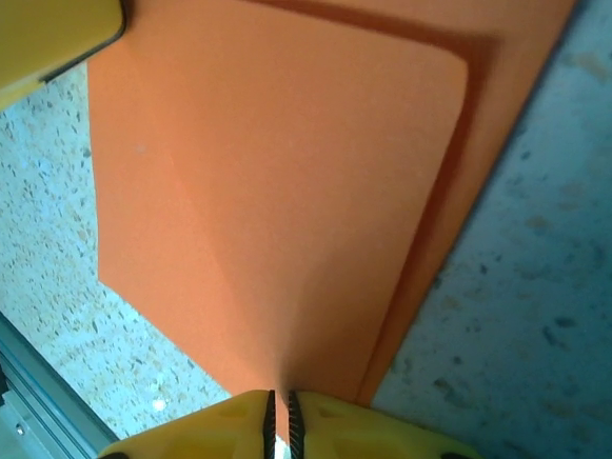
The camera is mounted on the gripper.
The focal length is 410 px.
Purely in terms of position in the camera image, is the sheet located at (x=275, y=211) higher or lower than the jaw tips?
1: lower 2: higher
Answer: 2
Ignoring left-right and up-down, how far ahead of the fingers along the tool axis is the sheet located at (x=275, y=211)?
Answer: 0.007 metres
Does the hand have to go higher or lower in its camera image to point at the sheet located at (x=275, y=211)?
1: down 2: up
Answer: 2
